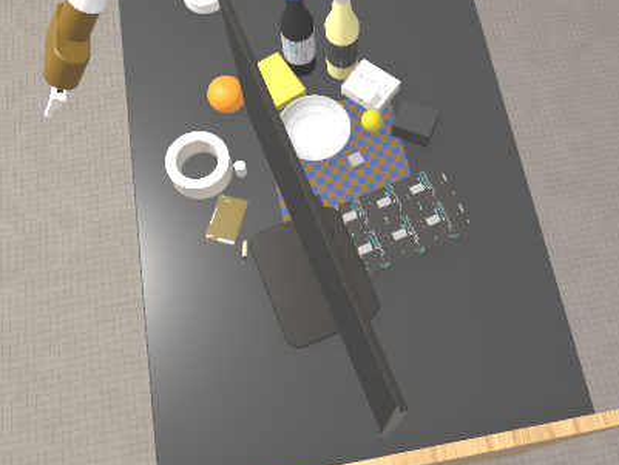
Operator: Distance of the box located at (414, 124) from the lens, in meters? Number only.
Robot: 1.33
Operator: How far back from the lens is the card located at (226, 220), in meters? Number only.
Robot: 1.33
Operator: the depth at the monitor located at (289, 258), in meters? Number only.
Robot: 1.29
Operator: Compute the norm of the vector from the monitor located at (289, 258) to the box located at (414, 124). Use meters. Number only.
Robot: 0.33
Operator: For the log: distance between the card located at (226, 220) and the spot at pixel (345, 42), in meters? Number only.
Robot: 0.38
